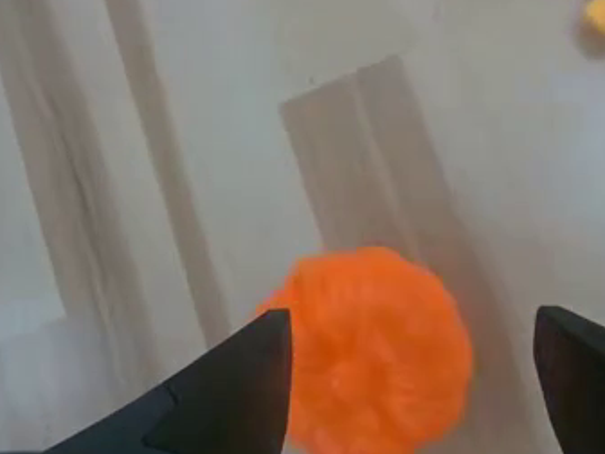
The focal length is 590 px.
**Question:** Determine whether the orange fruit at [373, 357] is within 1 cm of the end-effector fingertips.
**Answer:** No

